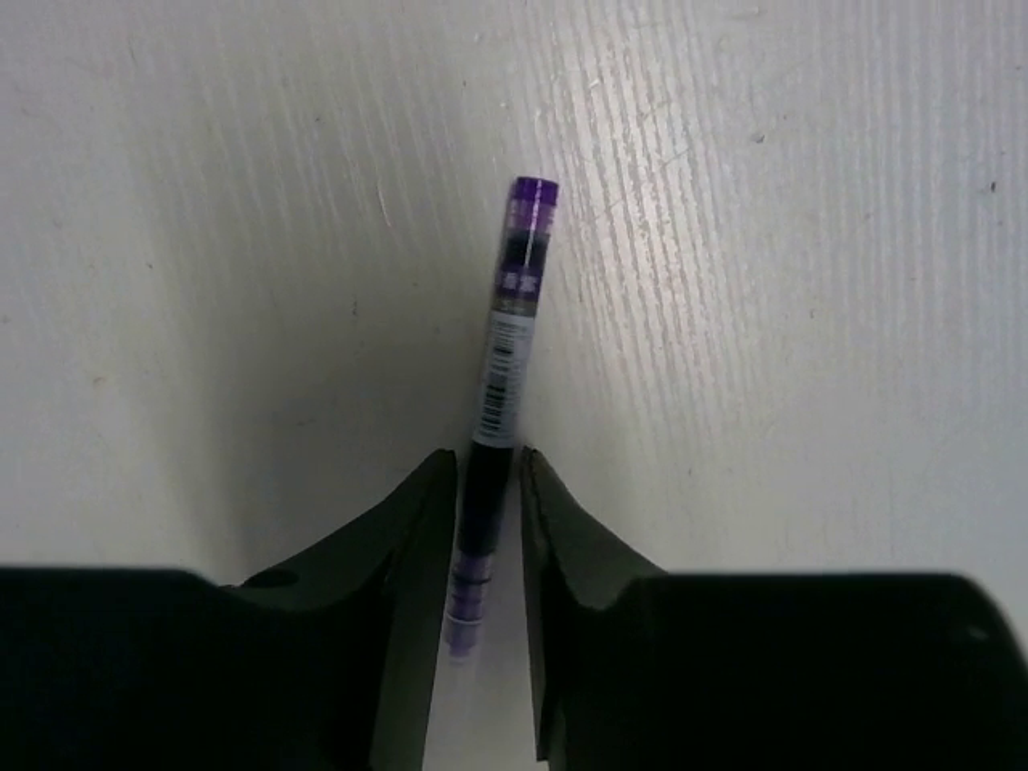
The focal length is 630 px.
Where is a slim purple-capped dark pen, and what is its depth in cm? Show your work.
Location: (511, 305)
Edge pixels: (452, 656), (536, 178)
Span in the image = sqrt((536 - 452)^2 + (656 - 178)^2) = 485 px
Actual span: about 11.8 cm
Distance = focal length * actual span / span in the image = 630 * 11.8 / 485 = 15.3 cm
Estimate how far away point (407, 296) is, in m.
0.141
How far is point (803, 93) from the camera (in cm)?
13.2
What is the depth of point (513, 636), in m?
0.161
